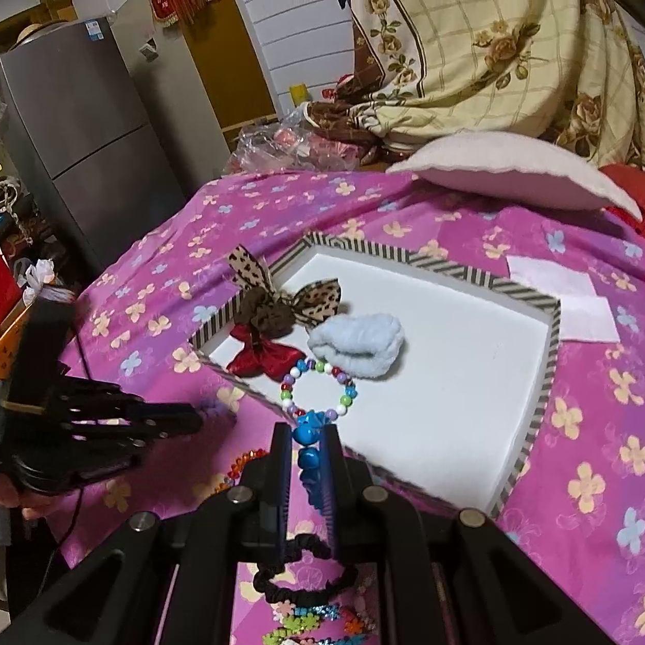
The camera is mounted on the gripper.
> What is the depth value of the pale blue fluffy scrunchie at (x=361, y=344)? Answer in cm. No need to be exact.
26 cm.
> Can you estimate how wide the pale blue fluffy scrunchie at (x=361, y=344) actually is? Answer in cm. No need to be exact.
6 cm.
